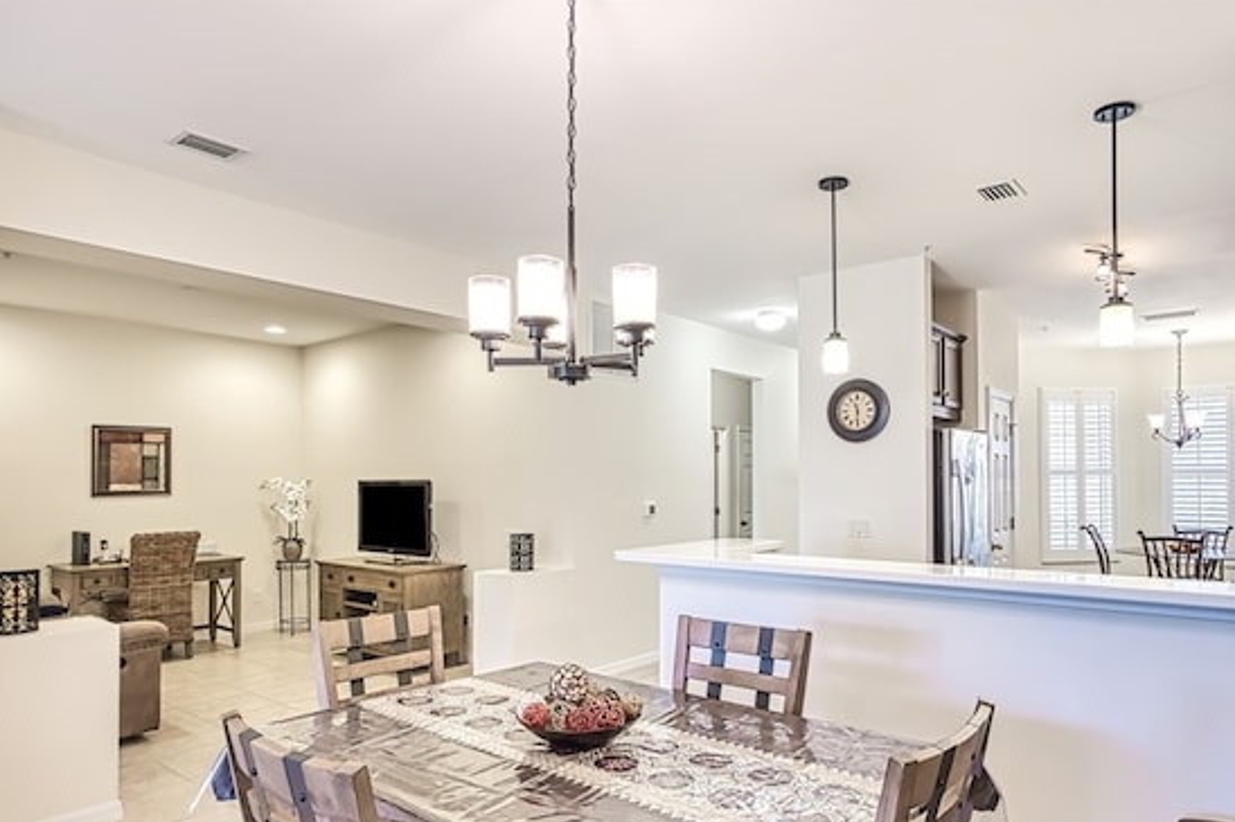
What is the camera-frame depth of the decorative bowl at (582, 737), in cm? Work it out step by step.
Edge pixels: (525, 727), (626, 727)
True span across the line of sight: about 24.1 cm
Span in the image = 626 - 525 = 101 px
Focal length: about 780 px
Distance from the camera = focal length * true span / span in the image = 780 * 24.1 / 101 = 186.1 cm
